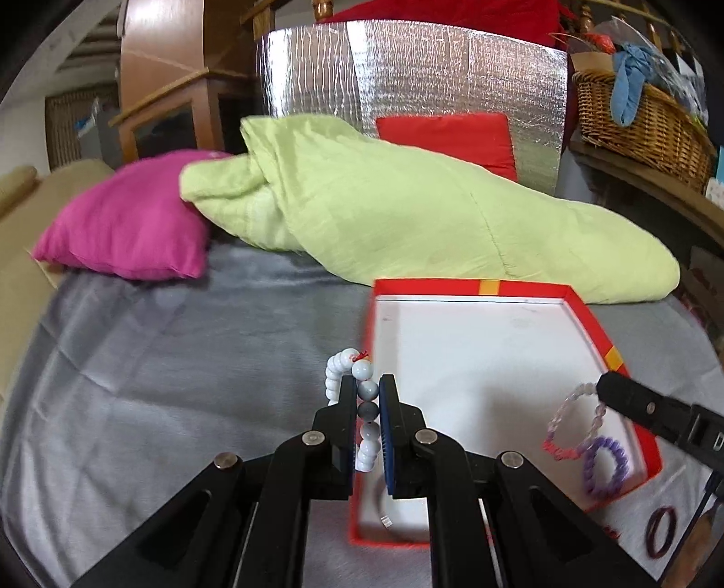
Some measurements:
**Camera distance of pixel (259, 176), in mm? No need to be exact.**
341 millimetres

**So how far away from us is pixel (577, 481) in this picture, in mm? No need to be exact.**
134 millimetres

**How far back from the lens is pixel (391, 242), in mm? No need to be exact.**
335 millimetres

